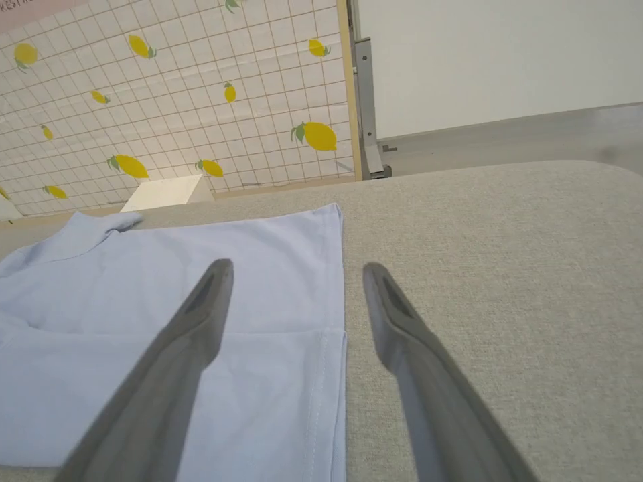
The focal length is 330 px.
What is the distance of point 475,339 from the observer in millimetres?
250

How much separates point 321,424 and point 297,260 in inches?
6.13

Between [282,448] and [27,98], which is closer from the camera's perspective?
[282,448]

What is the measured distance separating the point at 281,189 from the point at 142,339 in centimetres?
77.6

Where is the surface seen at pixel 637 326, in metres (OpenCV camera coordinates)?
(0.220, 0.060, 0.246)

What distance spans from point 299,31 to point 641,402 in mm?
805

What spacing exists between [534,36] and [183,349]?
114.6 centimetres

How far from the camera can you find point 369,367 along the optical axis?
0.802 ft

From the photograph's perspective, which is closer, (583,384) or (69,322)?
(583,384)

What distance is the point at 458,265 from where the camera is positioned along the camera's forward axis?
30.2 centimetres

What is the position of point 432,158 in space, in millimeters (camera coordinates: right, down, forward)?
(341, -253, 1064)

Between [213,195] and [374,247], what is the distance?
83.5 centimetres

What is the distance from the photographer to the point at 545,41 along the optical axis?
898 millimetres

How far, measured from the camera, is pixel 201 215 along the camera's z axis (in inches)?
17.18

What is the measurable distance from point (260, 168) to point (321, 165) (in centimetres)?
18.0

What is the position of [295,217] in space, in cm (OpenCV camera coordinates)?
(-2.9, -2.7, 38.0)

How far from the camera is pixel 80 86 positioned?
812 mm

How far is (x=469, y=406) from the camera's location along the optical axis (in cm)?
6.4

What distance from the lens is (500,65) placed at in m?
0.94

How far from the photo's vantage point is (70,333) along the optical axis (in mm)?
307

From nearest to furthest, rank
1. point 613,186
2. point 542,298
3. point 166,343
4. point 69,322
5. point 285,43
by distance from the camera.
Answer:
point 166,343
point 542,298
point 69,322
point 613,186
point 285,43

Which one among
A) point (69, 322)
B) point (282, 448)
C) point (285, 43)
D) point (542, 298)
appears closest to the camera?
point (282, 448)

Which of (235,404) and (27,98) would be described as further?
(27,98)
